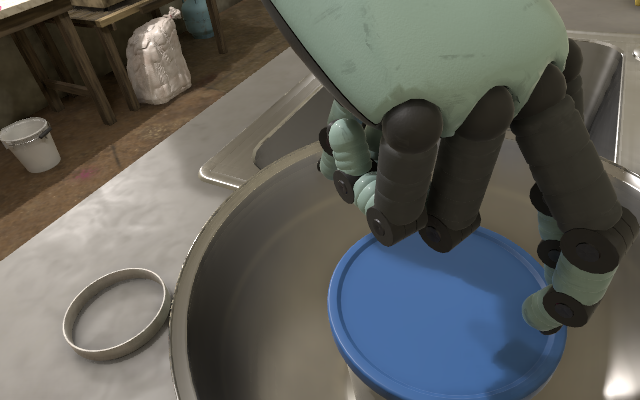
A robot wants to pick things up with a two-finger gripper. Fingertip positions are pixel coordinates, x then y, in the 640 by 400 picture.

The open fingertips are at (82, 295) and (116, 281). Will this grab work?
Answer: No

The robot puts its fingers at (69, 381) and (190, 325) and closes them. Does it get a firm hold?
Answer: No

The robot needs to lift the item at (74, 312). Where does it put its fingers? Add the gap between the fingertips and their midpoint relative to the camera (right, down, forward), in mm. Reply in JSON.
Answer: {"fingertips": [[64, 349], [169, 281]], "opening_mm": 90, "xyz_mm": [-163, 93, 358]}

